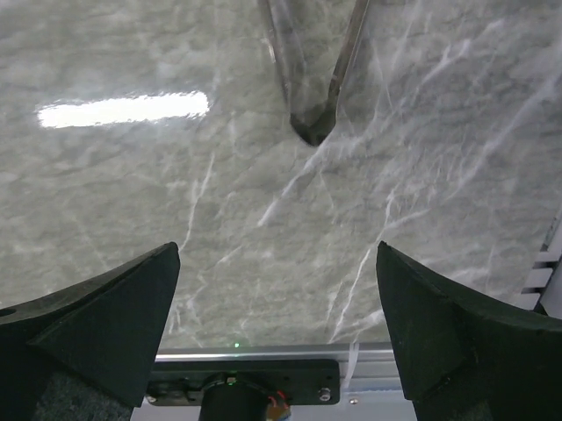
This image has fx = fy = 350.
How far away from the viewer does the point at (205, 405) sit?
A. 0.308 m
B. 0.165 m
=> A
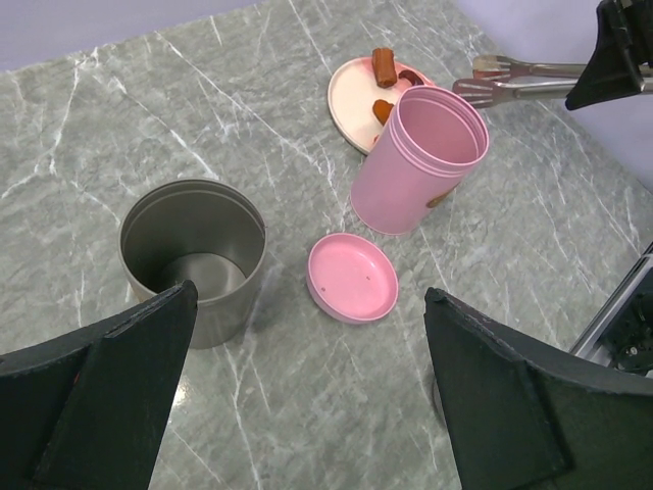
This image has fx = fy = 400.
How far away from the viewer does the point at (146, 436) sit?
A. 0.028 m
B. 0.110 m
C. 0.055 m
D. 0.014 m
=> B
